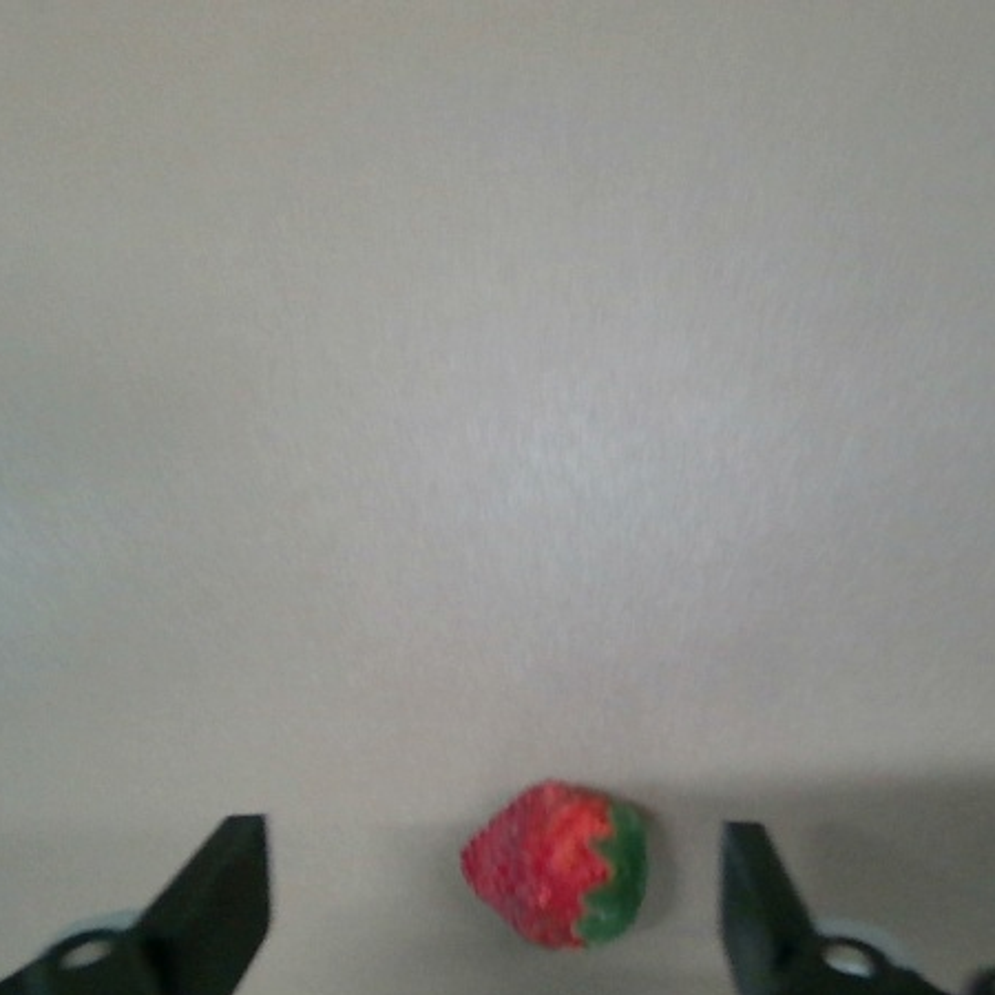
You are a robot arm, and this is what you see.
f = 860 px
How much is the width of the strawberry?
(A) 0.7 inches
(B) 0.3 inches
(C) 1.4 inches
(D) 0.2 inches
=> (C)
